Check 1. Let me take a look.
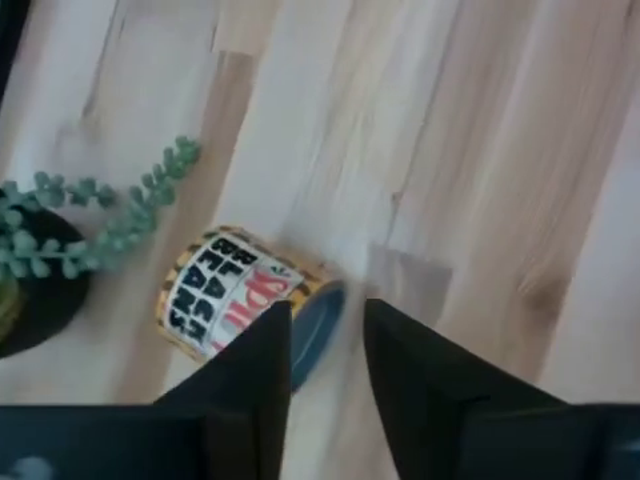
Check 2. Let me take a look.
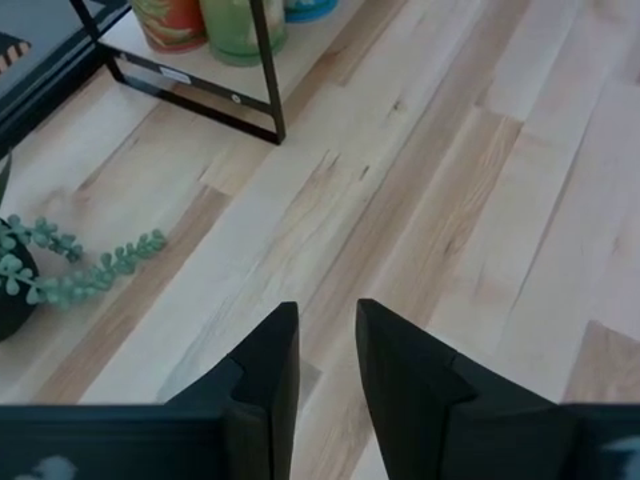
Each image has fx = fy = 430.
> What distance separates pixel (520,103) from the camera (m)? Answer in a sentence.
It's 0.384m away.
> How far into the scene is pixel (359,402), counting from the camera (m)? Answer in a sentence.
It's about 0.271m away.
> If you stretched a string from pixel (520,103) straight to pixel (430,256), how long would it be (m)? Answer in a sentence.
My estimate is 0.172m.
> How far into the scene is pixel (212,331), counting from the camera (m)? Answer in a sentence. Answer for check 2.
It's about 0.297m away.
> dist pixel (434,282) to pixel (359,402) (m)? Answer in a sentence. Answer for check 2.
It comes to 0.098m.
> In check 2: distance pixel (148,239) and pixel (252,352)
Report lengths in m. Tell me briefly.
Roughly 0.281m.
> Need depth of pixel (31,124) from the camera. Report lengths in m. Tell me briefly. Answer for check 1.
Maybe 0.309m.
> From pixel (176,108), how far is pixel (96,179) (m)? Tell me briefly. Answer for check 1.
Close to 0.076m.
